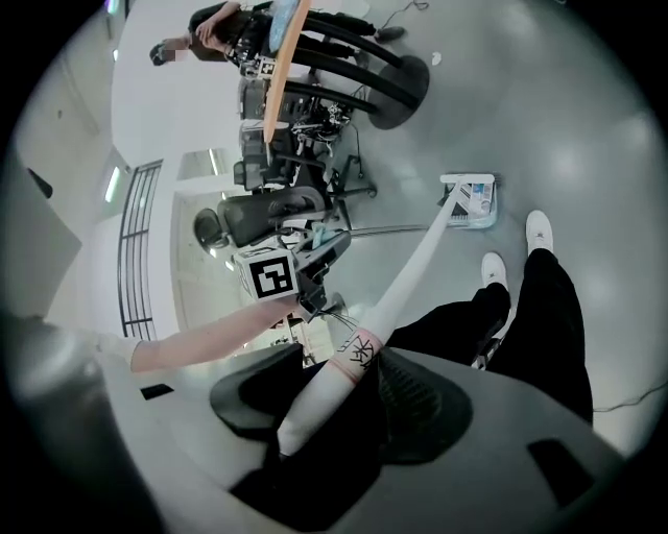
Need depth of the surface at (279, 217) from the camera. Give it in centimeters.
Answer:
100.1
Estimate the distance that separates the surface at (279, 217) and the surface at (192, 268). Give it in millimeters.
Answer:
3425
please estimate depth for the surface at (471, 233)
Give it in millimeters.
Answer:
590
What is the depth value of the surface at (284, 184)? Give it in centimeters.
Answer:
192.4
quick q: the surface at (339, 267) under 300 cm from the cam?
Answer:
Yep.
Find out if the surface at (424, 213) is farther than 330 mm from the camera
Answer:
Yep.
